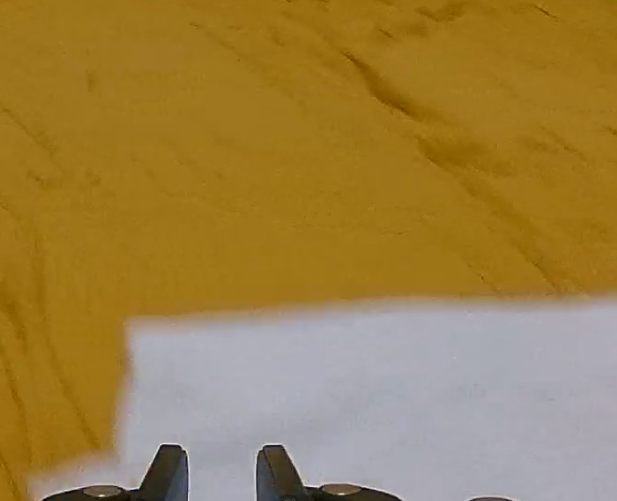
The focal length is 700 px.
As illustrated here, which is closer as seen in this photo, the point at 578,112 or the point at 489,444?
the point at 489,444

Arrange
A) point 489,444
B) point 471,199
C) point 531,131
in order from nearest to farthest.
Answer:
1. point 489,444
2. point 471,199
3. point 531,131

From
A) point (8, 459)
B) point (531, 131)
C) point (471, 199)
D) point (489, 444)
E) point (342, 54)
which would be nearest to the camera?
point (8, 459)

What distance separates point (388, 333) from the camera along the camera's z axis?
0.36 meters

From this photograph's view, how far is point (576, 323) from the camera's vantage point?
39.4 cm

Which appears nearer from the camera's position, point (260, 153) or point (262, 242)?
point (262, 242)

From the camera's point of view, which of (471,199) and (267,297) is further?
(471,199)

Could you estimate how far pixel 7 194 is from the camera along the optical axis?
410 millimetres

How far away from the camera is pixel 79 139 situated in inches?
18.63

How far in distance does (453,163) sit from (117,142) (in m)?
0.25

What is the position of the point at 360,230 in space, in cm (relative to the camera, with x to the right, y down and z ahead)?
(3.3, -1.3, 44.0)

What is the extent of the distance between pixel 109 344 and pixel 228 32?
1.454 ft

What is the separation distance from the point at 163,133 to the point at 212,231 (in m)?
0.12

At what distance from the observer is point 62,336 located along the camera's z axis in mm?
329

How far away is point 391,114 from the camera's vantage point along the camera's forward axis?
1.884 feet

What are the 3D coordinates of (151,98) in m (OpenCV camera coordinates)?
(-0.125, -0.125, 0.542)

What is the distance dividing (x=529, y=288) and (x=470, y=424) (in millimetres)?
127

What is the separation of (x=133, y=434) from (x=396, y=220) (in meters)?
0.24

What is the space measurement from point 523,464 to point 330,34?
0.51 metres

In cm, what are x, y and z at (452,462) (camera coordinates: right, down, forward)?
(6.8, 9.6, 30.4)

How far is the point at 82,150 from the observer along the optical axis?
1.525ft

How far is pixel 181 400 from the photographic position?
306 mm

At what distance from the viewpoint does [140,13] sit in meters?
0.70
